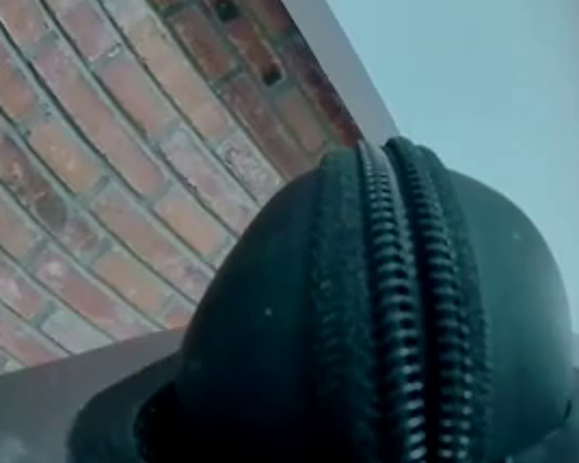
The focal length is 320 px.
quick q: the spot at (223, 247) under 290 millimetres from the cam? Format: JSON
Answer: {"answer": false}
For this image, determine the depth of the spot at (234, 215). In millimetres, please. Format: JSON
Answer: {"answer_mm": 498}
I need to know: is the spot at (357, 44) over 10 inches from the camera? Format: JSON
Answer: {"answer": true}
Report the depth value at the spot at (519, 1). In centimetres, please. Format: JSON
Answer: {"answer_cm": 47.6}
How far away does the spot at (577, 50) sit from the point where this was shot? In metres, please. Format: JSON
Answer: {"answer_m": 0.673}
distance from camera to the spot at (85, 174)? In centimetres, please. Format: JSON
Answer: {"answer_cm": 39.2}
